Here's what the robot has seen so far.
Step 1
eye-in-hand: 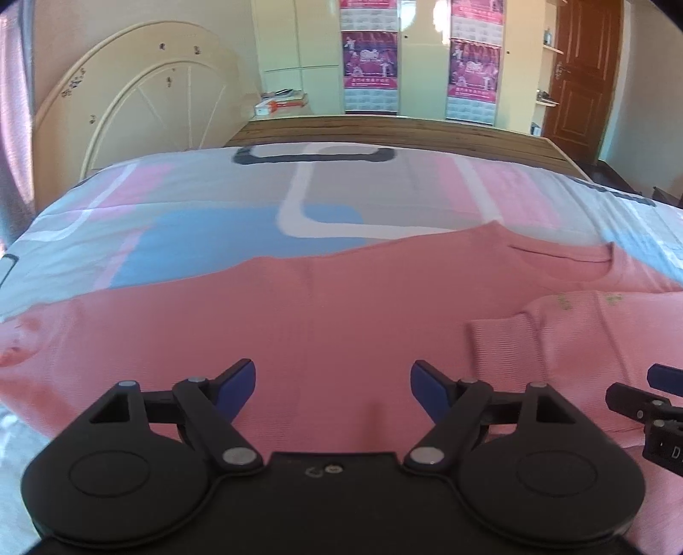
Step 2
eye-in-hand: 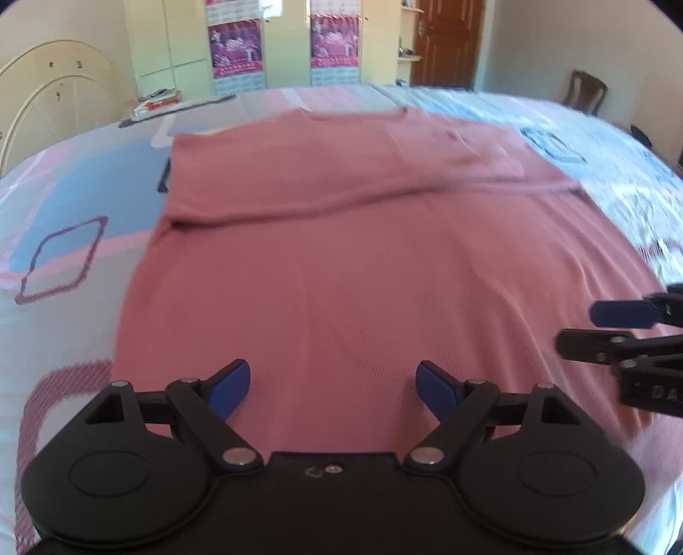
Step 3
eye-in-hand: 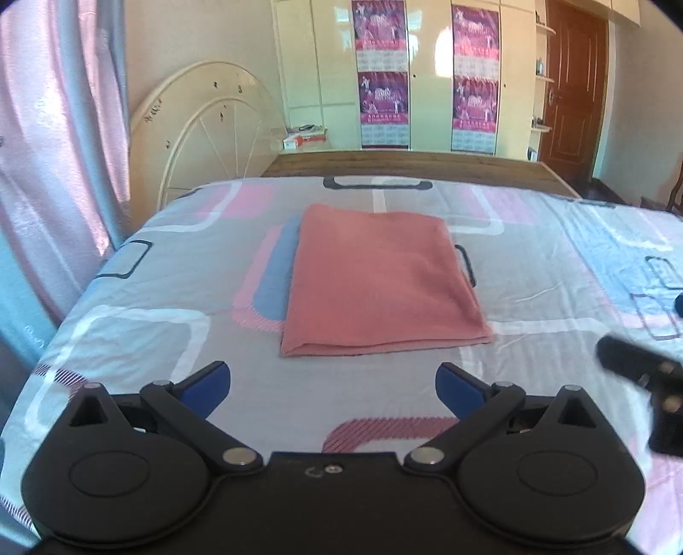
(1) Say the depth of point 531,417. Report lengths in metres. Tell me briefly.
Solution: The depth of point 531,417 is 0.078 m.
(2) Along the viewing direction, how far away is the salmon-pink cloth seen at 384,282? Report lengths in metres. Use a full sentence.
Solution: In this image, the depth of the salmon-pink cloth seen at 384,282 is roughly 0.419 m.
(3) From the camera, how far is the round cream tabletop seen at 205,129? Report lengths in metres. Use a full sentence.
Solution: In this image, the depth of the round cream tabletop seen at 205,129 is roughly 1.163 m.
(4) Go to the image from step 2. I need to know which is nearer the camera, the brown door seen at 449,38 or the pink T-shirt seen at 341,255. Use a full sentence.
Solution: Of the pink T-shirt seen at 341,255 and the brown door seen at 449,38, the one nearer the lens is the pink T-shirt.
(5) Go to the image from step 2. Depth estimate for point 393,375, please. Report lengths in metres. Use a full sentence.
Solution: From where the picture was taken, point 393,375 is about 0.159 m away.
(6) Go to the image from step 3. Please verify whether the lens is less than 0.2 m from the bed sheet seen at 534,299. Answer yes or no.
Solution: No
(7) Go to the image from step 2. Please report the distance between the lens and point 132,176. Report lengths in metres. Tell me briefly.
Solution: Point 132,176 sits 0.320 m from the camera.
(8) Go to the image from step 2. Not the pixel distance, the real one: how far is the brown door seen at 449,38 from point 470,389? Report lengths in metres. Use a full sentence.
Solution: A string stretched from the brown door seen at 449,38 to point 470,389 would measure 3.705 m.
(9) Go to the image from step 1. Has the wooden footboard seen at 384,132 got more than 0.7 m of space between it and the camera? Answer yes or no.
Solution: Yes
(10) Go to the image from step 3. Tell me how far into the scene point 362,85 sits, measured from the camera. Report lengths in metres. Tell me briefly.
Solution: The camera sees point 362,85 at a depth of 2.145 m.
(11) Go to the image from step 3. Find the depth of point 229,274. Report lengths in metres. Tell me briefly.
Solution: Point 229,274 sits 0.508 m from the camera.
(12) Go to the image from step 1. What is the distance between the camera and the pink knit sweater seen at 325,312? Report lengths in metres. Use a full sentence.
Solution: In camera coordinates, the pink knit sweater seen at 325,312 has a depth of 0.241 m.
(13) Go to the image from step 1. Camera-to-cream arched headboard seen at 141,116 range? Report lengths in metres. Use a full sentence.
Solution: The camera depth at the cream arched headboard seen at 141,116 is 0.856 m.
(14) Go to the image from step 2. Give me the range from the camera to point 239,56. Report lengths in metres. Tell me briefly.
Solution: Point 239,56 has a depth from the camera of 1.855 m.
